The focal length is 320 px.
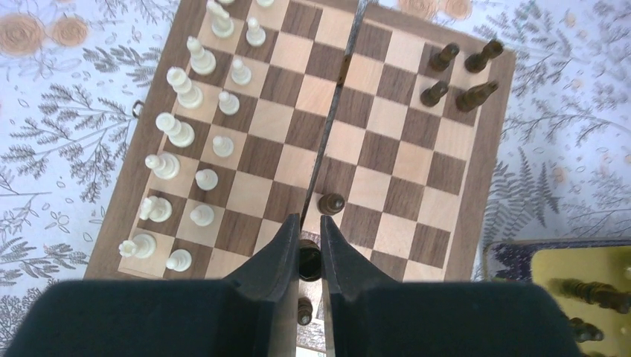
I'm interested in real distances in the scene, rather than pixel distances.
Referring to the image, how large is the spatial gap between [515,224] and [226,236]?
256mm

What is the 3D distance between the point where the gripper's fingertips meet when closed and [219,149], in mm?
124

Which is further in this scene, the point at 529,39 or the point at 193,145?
the point at 529,39

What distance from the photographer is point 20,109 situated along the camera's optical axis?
0.870 ft

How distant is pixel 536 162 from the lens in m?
0.30

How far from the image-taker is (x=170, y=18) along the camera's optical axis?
11.26 inches

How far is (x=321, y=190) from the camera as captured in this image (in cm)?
25.4

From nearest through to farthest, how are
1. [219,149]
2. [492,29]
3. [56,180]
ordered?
[219,149] → [56,180] → [492,29]

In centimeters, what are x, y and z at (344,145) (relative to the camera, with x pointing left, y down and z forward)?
(-2.2, -3.0, 25.9)

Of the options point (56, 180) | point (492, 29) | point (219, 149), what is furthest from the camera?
point (492, 29)

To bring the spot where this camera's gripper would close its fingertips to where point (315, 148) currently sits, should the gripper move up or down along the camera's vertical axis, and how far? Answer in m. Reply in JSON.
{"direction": "up", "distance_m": 0.046}

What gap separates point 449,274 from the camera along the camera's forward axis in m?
0.26

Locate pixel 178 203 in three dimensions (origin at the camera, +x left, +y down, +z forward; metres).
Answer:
(0.106, 0.016, 0.243)

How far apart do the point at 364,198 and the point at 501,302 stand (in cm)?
22.5

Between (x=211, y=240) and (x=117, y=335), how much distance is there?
22.3cm

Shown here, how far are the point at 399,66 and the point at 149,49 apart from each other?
0.22m

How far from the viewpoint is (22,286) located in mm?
250

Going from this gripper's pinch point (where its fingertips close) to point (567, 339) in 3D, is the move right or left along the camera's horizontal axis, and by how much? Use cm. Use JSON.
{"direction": "right", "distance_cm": 2.6}

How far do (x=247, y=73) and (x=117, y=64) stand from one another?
12.3cm

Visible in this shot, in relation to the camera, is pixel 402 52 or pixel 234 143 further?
pixel 402 52

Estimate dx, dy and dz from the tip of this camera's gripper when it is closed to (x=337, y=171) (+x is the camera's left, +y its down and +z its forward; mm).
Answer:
(-18, -27, 107)

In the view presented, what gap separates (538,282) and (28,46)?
493 millimetres

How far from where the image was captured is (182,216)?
0.796 feet

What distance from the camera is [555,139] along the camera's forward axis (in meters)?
0.31

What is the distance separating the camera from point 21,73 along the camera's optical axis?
0.27 m

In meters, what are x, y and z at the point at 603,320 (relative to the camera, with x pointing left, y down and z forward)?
(-0.259, 0.125, 0.286)

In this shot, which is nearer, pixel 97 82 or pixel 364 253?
pixel 364 253
